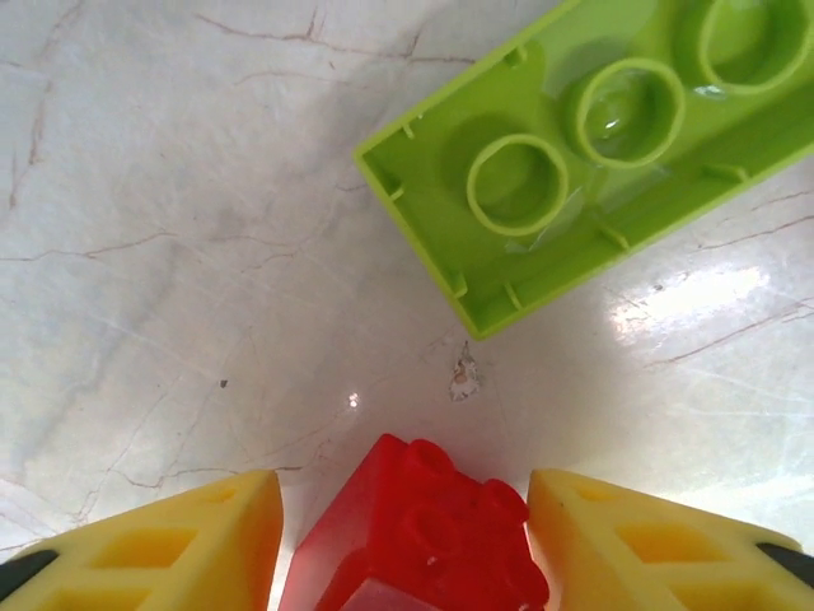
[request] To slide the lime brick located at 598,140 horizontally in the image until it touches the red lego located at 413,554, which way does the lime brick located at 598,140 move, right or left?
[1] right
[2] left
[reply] 2
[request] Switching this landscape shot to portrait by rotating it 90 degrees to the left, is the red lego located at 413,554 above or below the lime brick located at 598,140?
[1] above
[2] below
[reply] 2
